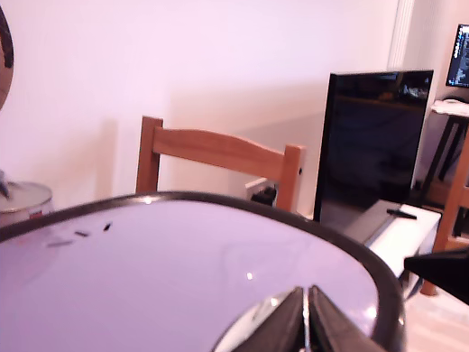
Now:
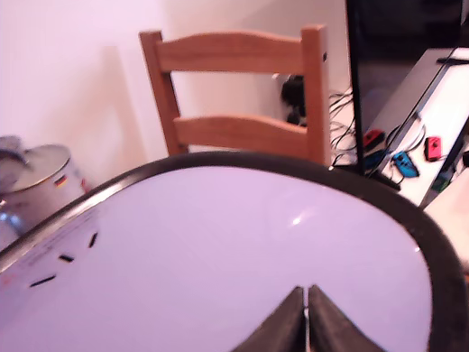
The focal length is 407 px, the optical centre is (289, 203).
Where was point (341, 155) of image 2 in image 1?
hidden
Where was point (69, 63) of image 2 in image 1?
[72, 124]
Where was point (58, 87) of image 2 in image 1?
[54, 140]
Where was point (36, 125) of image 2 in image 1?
[20, 167]
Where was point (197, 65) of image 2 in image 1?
[188, 154]
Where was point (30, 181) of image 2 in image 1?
[6, 207]
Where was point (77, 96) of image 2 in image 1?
[67, 153]
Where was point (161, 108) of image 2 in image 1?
[141, 183]
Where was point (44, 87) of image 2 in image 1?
[42, 136]
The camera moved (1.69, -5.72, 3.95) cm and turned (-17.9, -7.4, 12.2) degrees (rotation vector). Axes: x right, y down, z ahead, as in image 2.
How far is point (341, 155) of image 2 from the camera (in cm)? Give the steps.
Same point in image 1: hidden, so can't triangulate
Depth ≈ 90.2 cm
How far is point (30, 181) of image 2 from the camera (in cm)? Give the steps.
Same point in image 1: (6, 207)
Lens distortion: small
Corrected for the turn = (6, 207) rotated by (17.9, 7.4, -12.2) degrees = (66, 134)
Shift in y = 134 − 181 = -47 px
Pixels from centre = 134 − 203 = -69 px
Depth = (focal length × move down − pixels from centre × move ahead) ÷ shift = (407 × (-5.72) − (-69) × 3.95) ÷ (-47) = (-2328.04 − (-272.55)) ÷ (-47) = -2055.49 ÷ (-47) = 43.7 cm
